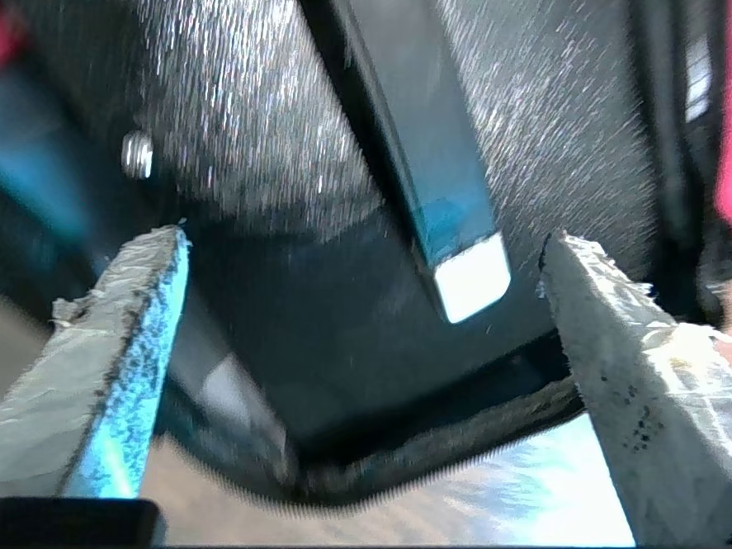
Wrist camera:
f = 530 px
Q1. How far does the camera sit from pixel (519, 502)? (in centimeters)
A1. Around 47.8 cm.

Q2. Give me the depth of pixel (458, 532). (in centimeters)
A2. Depth: 46.9 cm.

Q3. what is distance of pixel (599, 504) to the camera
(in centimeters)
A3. That's 51.8 cm.

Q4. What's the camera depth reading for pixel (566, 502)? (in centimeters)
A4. Roughly 50.0 cm.

